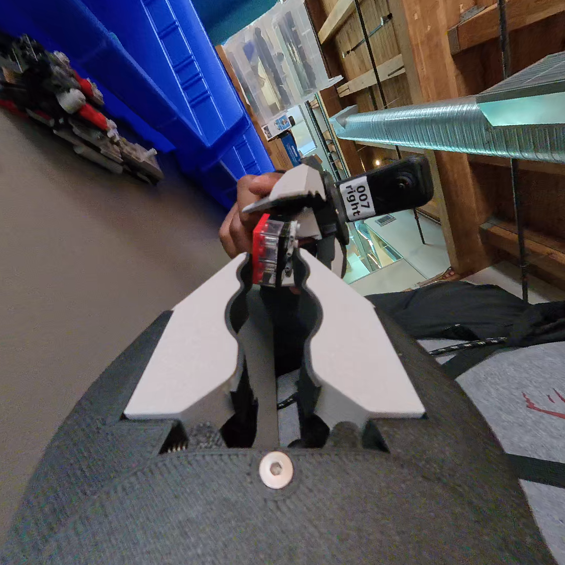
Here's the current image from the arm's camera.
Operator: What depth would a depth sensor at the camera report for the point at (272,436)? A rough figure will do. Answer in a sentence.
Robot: That's 25 cm.
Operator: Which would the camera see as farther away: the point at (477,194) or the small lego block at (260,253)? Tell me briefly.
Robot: The point at (477,194).
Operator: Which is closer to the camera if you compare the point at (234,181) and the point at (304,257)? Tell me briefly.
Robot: The point at (304,257), I think.
